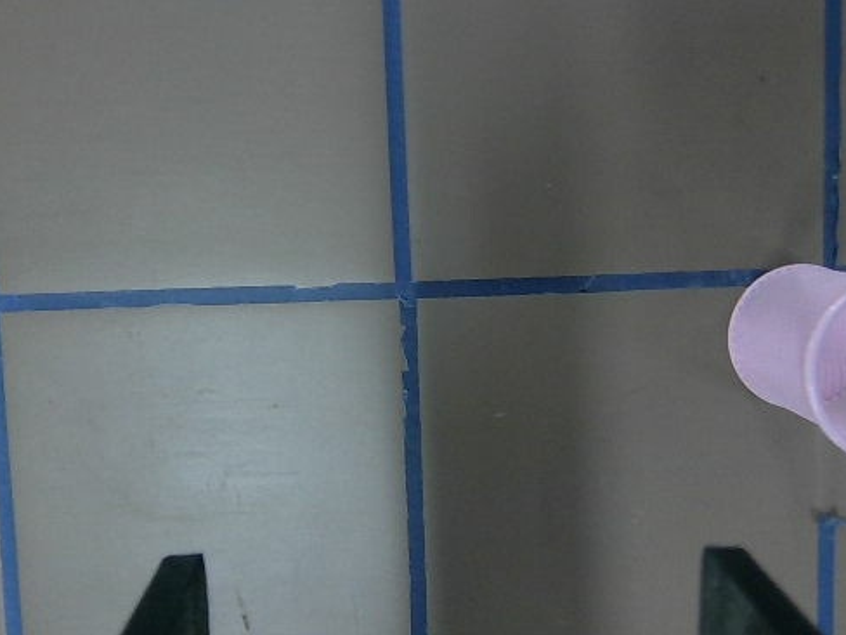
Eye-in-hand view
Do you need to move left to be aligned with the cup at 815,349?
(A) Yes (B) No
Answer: (B)
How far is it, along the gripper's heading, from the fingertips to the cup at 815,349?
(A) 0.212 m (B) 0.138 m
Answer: (A)
